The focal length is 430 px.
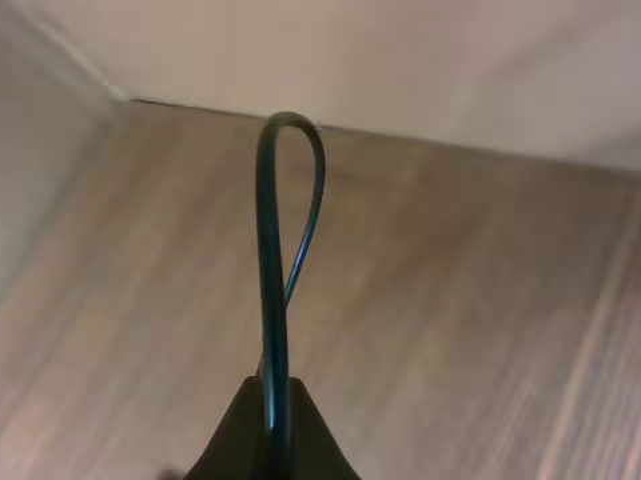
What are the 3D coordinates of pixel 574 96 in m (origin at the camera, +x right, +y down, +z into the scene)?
(0.116, -0.066, 0.211)

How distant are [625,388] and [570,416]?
1.05 inches

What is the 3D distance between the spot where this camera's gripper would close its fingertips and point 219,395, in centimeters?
21.8

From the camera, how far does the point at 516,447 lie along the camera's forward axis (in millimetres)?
219

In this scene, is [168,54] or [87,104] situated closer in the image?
[168,54]

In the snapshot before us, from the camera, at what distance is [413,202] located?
0.961ft

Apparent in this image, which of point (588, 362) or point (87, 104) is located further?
point (87, 104)

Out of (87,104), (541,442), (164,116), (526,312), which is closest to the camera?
(541,442)

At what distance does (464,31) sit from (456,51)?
14 mm

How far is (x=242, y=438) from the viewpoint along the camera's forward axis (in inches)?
2.55

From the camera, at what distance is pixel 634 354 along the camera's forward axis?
0.709 feet

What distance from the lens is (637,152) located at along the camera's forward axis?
229mm

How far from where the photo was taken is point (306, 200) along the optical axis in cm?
32.9

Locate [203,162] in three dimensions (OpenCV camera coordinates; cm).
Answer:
(-10.9, -7.3, 39.4)

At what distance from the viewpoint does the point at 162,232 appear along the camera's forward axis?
0.38 m

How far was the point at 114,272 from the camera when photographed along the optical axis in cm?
38.5

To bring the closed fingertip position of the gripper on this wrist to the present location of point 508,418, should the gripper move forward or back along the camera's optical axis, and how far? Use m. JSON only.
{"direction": "forward", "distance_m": 0.130}

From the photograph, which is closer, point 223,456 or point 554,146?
point 223,456

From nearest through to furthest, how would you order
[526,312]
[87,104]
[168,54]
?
1. [526,312]
2. [168,54]
3. [87,104]

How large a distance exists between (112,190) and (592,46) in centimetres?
41.4

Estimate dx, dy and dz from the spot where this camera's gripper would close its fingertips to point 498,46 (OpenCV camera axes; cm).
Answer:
(8.9, -12.1, 10.6)

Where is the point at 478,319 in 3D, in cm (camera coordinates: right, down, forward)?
(8.6, 4.4, 24.8)

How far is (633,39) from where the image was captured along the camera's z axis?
173 mm

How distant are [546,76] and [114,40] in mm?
341

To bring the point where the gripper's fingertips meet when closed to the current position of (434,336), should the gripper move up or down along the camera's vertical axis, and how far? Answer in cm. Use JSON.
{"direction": "down", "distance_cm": 2.0}

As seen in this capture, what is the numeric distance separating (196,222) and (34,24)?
265 millimetres

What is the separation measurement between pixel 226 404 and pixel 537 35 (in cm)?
26.8
